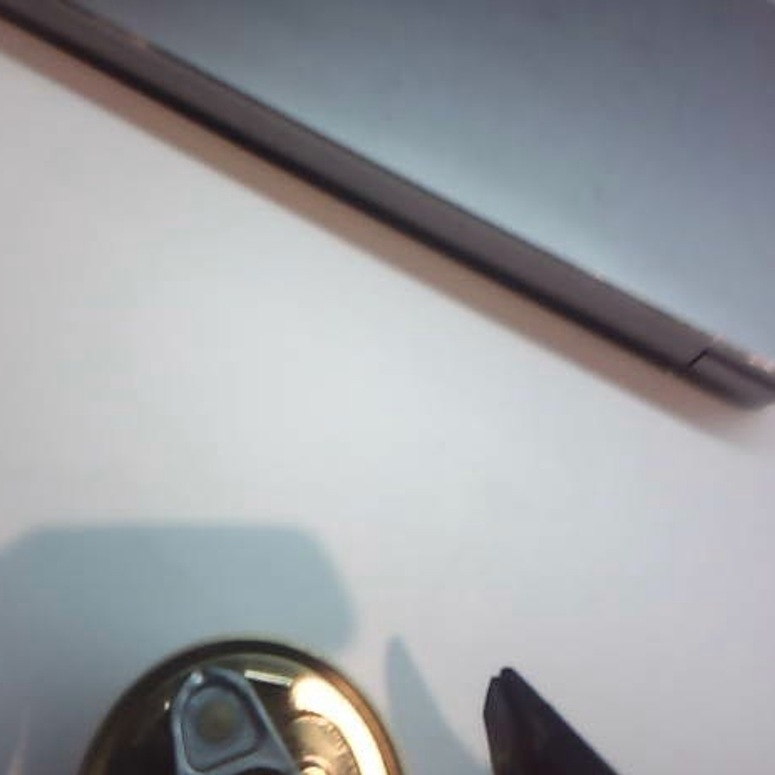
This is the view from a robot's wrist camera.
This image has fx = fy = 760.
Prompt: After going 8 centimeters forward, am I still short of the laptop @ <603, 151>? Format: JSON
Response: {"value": true}

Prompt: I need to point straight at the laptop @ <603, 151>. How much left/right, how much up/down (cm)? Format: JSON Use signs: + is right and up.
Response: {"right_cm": 9.2, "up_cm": 3.1}

